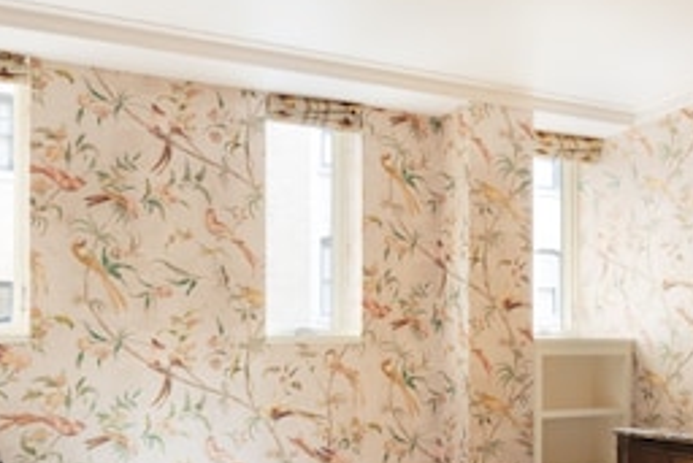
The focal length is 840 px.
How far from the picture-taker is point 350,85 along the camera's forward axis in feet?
13.7

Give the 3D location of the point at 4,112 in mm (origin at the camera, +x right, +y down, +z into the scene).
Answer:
(-1489, -490, 4047)

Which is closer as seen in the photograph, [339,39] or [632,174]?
[339,39]

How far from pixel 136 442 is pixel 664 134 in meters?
3.15

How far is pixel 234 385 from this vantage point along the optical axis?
13.4ft

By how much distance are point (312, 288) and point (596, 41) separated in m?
1.83

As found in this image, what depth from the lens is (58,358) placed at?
12.6 ft

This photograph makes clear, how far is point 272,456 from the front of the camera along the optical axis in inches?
160

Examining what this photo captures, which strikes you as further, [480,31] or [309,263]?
[309,263]

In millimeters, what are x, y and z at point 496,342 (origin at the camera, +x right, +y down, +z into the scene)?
(795, 588, 4300)

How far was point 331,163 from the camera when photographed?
4.54 metres

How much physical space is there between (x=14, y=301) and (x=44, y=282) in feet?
0.56

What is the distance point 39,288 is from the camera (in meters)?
3.86

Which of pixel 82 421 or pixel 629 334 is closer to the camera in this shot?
pixel 82 421

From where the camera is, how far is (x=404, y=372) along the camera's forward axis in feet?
14.4

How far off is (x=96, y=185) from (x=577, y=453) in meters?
2.90

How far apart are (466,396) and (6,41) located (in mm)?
2582

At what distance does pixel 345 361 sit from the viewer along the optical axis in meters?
4.27

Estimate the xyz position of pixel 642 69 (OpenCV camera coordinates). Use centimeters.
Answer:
(144, -77, 406)

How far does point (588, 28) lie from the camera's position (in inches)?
142

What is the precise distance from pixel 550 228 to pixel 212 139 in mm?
2135
